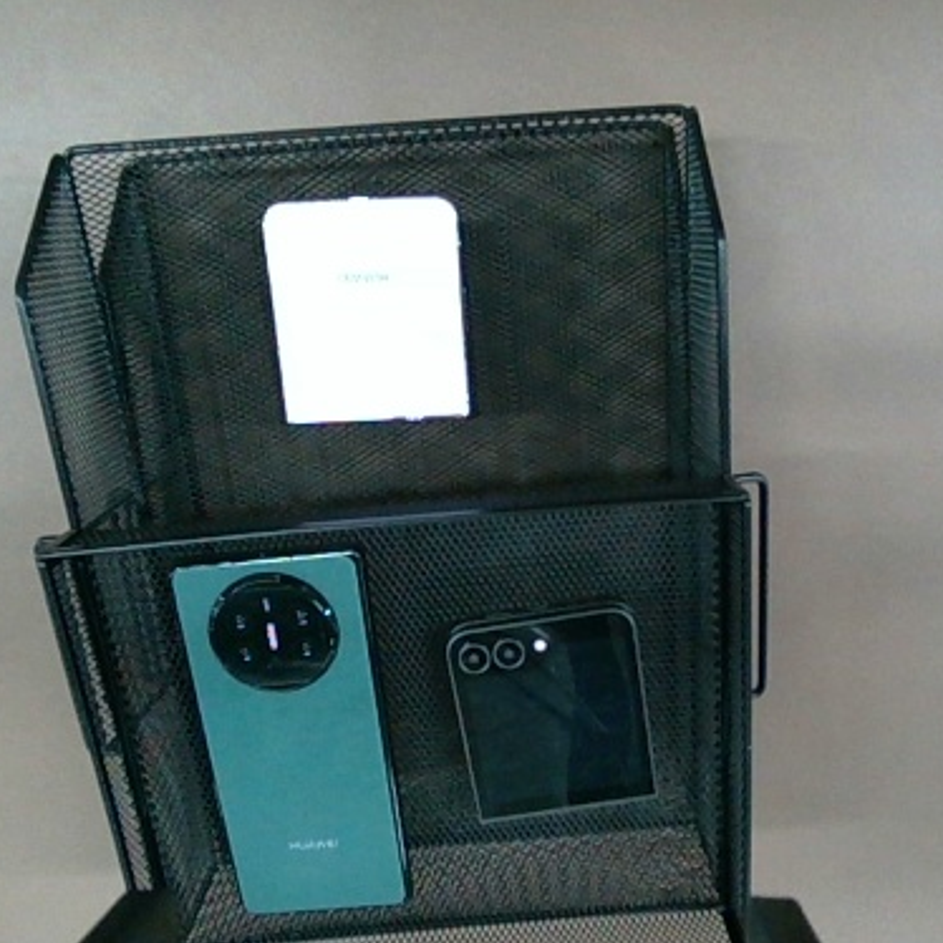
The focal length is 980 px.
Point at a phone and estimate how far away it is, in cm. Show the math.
Position in the image: (273, 626)
Edges: (208, 748), (380, 721)
Apparent span = √((380 - 208)² + (748 - 721)²) = 174 px
Real span ≈ 6.9 cm
Distance = focal length · real span / apparent span = 980 · 6.9 / 174 = 38.9 cm
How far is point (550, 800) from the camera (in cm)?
51.6
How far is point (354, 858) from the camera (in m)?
0.414
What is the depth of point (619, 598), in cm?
49.1
